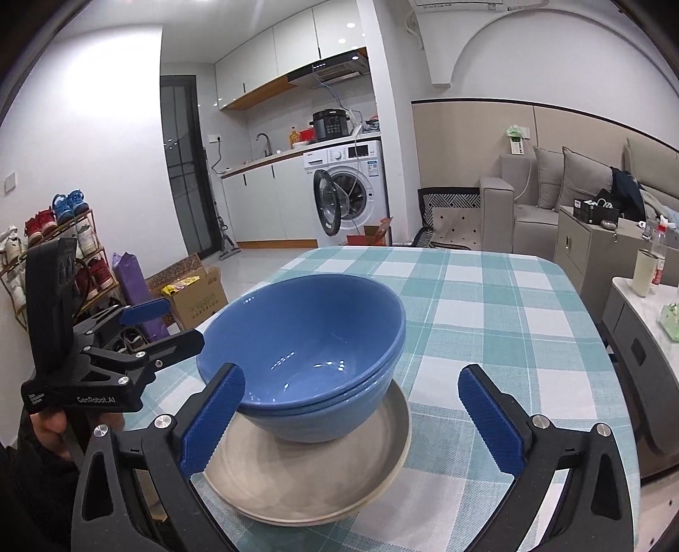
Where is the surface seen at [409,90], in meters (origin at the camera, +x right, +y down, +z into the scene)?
(0.472, -1.671, 1.615)

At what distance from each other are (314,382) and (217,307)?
1262 mm

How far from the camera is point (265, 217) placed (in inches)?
93.71

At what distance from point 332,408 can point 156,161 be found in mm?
1951

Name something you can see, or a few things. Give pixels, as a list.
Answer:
- shoe rack [86, 269]

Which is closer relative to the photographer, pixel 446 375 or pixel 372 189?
pixel 446 375

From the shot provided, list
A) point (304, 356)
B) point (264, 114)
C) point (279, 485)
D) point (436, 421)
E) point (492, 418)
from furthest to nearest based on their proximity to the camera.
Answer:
point (264, 114), point (304, 356), point (436, 421), point (279, 485), point (492, 418)

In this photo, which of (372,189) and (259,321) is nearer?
(259,321)

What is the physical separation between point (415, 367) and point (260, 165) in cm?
238.7

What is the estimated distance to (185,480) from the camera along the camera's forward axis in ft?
0.143

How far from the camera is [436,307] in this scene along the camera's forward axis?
407mm

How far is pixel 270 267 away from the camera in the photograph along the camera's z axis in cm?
205.5

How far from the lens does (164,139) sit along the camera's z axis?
66.14 inches

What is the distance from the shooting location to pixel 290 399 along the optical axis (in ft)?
0.747

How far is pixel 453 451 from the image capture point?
0.191 m

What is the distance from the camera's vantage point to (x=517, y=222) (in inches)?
47.19

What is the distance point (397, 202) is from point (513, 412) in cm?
179.6

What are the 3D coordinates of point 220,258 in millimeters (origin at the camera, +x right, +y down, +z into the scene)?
(-1393, -372, 2507)
